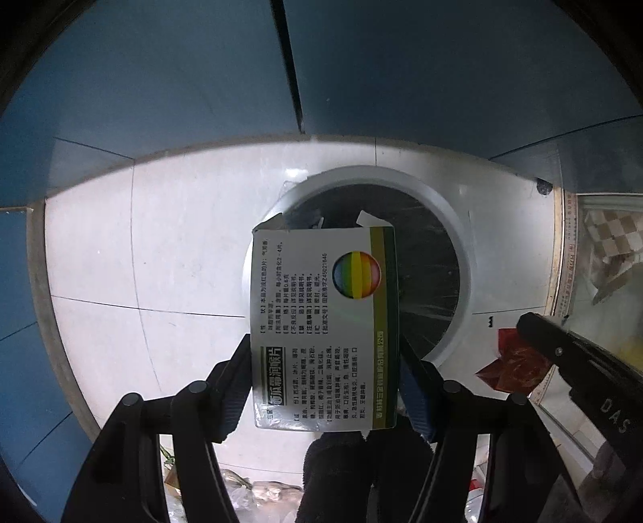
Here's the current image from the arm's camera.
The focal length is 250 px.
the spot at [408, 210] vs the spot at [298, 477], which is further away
The spot at [298, 477]
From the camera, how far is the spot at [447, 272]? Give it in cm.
25.3 cm
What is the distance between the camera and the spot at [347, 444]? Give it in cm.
41.1 cm
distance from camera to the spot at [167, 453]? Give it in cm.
60.0 cm
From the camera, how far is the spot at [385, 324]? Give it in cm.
10.2 cm
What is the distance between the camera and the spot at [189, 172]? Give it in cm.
45.3 cm
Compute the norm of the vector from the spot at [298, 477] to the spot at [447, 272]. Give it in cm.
79.5 cm
